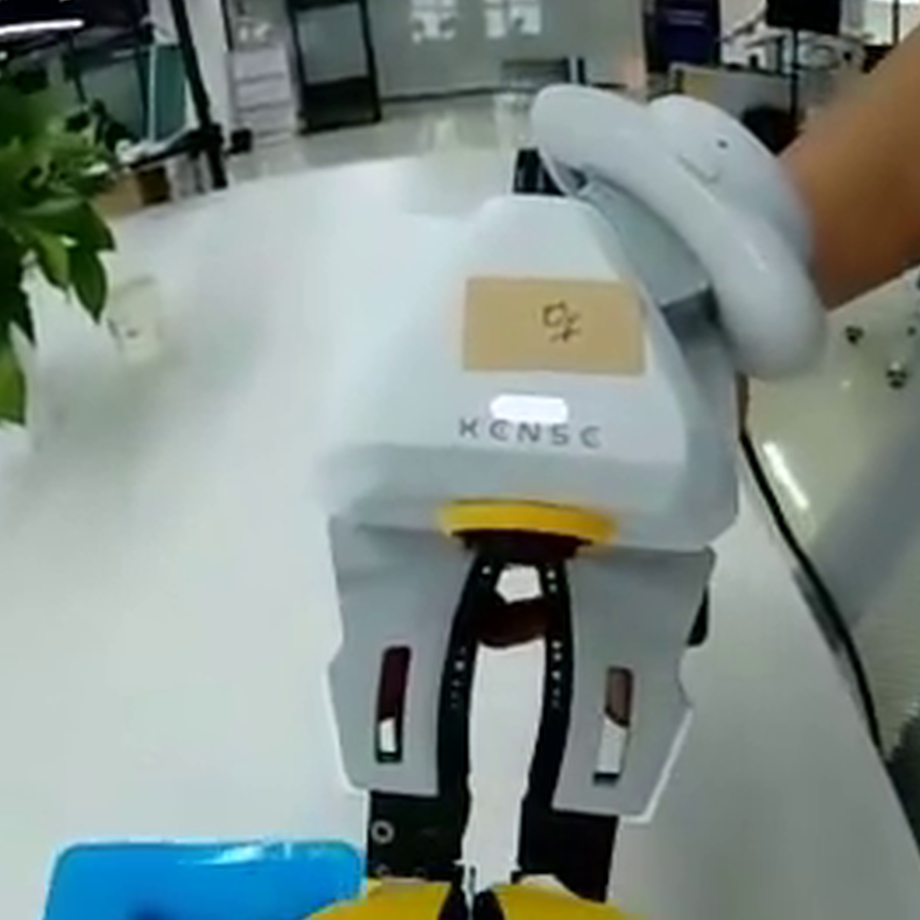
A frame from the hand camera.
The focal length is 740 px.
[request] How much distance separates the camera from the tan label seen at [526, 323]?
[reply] 10.0 centimetres
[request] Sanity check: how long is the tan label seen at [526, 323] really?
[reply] 2.5 centimetres
